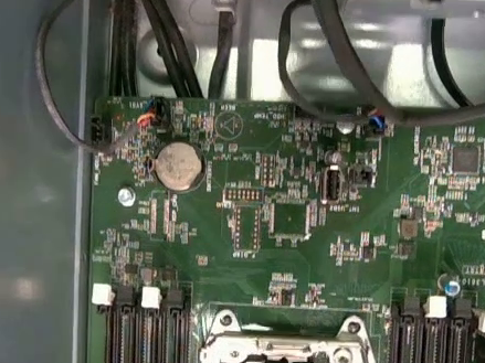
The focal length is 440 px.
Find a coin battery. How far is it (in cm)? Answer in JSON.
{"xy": [178, 166], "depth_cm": 18.5}
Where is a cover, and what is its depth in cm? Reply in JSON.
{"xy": [286, 352], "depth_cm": 18.4}
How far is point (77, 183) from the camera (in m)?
0.19
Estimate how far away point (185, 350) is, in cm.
19.1
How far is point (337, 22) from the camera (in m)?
0.12
